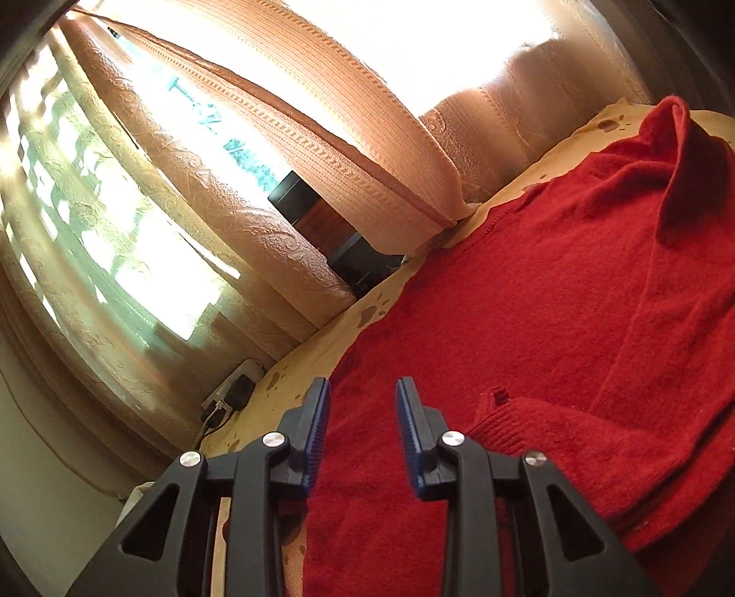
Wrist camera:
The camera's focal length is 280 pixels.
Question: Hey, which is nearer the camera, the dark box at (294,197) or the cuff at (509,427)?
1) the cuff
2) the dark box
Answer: 1) the cuff

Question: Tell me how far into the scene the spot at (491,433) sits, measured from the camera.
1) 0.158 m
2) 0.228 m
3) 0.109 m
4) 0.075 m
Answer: 3) 0.109 m

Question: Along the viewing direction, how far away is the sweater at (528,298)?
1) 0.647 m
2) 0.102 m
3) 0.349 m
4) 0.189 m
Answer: 4) 0.189 m

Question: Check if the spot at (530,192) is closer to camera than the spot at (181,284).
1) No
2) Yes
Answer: 2) Yes

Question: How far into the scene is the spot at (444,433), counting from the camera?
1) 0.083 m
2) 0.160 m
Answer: 1) 0.083 m

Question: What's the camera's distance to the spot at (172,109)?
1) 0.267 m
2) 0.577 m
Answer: 1) 0.267 m

